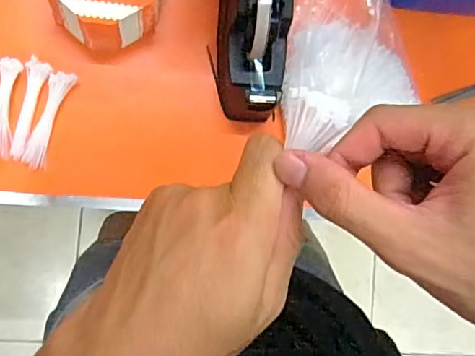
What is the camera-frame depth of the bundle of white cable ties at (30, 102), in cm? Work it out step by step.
Edge pixels: (42, 61), (10, 155)
True size parallel to the image plane ≈ 10.1 cm
Size in pixels = √((42 − 10)² + (155 − 61)²) = 99 px
Focal length ≈ 500 px
Distance = focal length × true size / size in pixels = 500 × 10.1 / 99 = 51.0 cm
